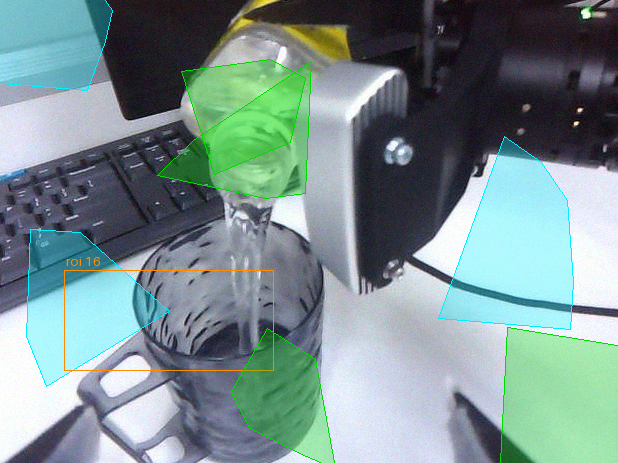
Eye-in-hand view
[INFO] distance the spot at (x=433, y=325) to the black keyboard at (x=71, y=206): 26.6 cm
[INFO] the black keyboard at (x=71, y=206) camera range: 34.2 cm
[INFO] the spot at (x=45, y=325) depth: 29.4 cm
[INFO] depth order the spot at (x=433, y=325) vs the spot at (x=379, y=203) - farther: The spot at (x=433, y=325)
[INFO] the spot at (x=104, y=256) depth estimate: 31.4 cm
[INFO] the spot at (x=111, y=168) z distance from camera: 37.7 cm
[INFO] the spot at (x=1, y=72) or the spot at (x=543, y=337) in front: The spot at (x=543, y=337)
